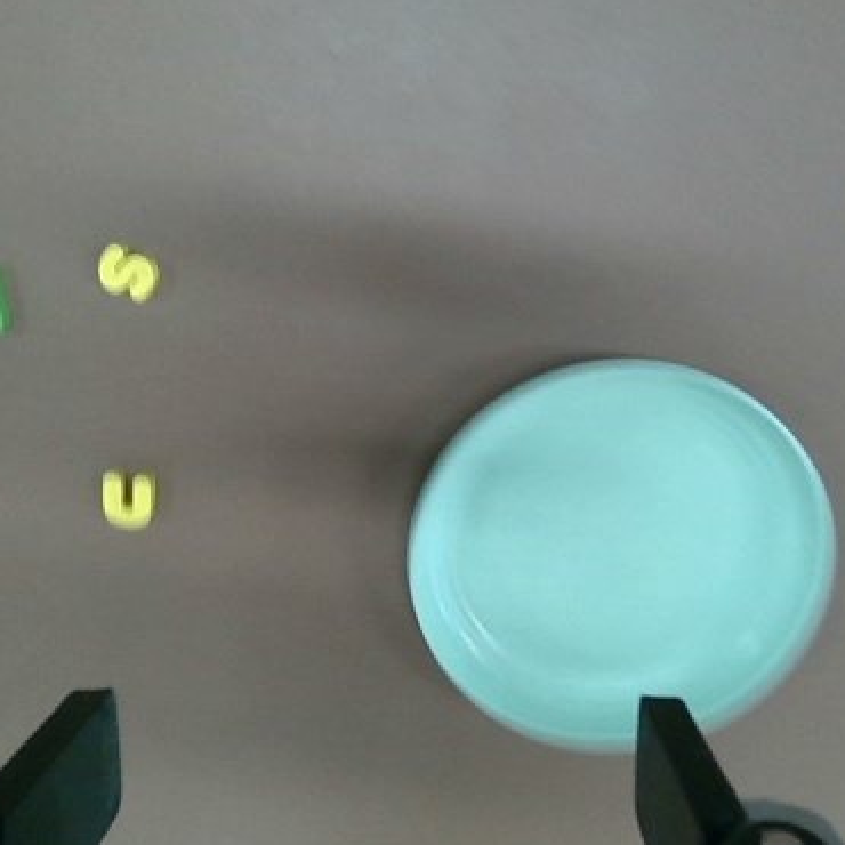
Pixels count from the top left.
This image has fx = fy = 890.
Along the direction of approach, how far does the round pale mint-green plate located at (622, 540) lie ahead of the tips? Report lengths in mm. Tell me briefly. Looks like 263 mm.
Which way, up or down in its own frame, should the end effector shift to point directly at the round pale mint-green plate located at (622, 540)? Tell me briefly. It's down in the gripper's frame.
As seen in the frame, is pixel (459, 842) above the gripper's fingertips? No.
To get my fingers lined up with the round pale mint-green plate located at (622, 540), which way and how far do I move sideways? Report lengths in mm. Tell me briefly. It comes to 100 mm right.
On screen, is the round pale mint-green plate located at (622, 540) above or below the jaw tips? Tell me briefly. The round pale mint-green plate located at (622, 540) appears above the jaw tips in the shot.
